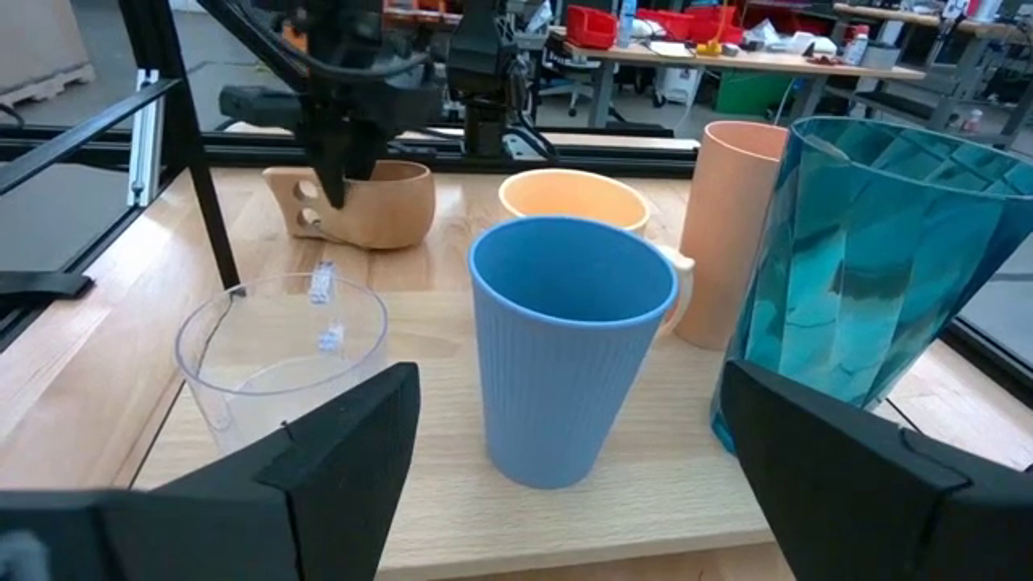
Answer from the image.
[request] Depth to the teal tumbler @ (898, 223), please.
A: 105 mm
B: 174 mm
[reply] B
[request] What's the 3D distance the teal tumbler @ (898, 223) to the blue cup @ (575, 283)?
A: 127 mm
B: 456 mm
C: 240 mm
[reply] A
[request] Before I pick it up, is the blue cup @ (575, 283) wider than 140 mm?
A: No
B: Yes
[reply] A
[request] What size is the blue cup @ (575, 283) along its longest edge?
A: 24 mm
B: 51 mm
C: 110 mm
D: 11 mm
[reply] C
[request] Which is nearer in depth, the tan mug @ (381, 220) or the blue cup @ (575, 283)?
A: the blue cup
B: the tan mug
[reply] A
